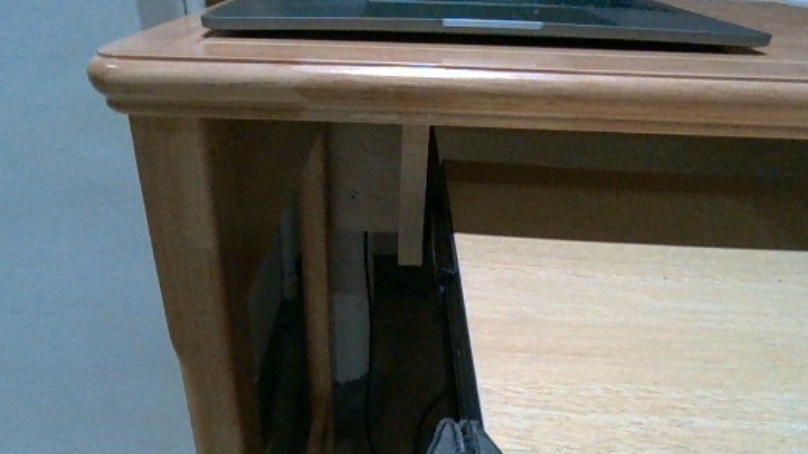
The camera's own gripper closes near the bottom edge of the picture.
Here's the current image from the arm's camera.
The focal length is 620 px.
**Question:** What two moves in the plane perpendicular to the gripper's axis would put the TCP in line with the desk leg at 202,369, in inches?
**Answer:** Go 5.0 in left and 5.7 in down.

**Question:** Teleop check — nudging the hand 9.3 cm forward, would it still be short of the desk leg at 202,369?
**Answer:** Yes.

